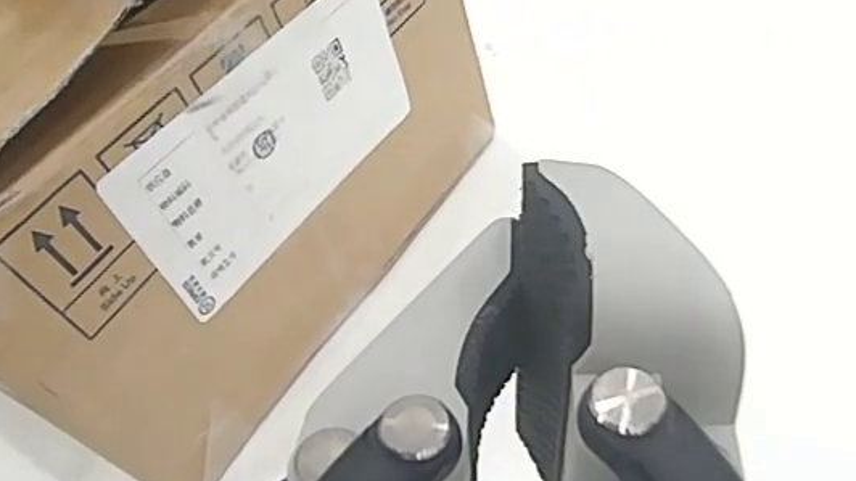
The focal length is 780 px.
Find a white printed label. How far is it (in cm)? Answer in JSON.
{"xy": [227, 180], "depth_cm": 26.2}
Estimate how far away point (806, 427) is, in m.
0.30
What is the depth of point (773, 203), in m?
0.37
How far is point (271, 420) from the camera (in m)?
0.33
